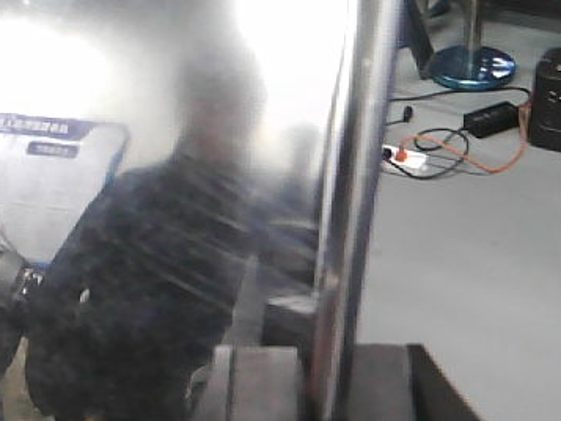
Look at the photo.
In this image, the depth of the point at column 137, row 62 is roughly 7.3 in.
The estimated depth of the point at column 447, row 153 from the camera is 88.3 in.
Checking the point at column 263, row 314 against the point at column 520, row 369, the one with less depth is the point at column 263, row 314.
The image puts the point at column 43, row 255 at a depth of 7.1 in.
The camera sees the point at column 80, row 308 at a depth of 6.9 in.
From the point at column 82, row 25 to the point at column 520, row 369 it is 58.9 in.
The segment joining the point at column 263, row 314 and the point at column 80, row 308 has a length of 1.6 in.
